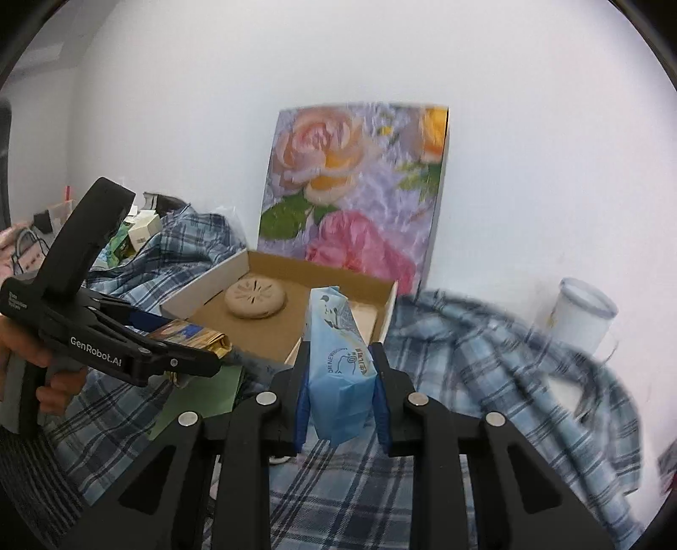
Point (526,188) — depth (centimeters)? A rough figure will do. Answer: 30cm
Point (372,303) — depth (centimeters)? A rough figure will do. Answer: 35cm
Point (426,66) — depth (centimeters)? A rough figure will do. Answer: 28cm
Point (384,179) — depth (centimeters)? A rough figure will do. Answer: 34cm
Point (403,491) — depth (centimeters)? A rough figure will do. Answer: 13cm
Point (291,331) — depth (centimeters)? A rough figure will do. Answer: 29cm
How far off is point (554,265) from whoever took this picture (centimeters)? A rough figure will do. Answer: 31cm
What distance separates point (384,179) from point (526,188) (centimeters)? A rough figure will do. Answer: 22cm
